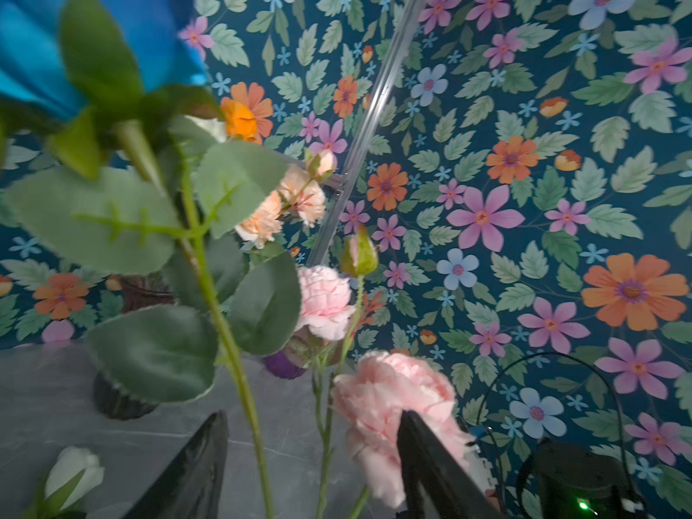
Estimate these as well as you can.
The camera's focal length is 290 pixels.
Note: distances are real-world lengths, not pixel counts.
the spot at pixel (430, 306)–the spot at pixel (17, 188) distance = 28.8 in
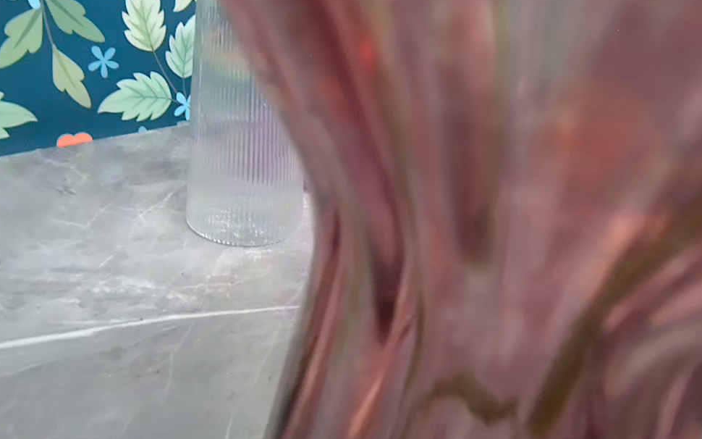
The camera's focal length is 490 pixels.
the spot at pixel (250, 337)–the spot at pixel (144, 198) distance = 7.3 in
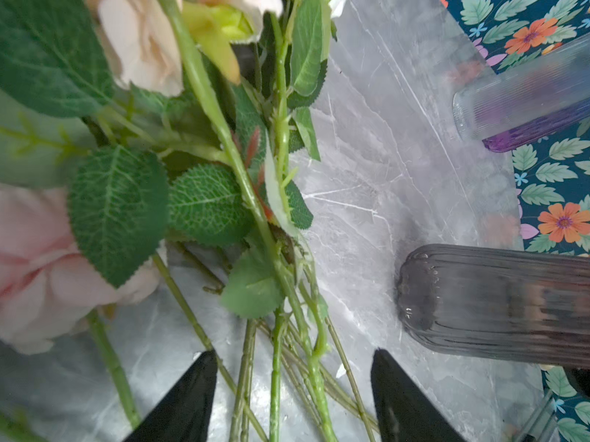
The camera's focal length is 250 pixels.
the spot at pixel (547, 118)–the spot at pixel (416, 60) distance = 9.9 in
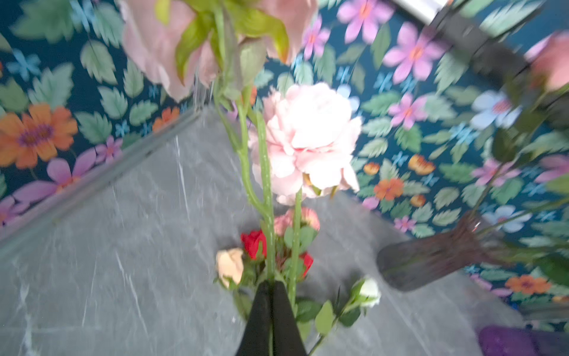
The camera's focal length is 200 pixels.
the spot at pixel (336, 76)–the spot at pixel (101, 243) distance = 21.3 in
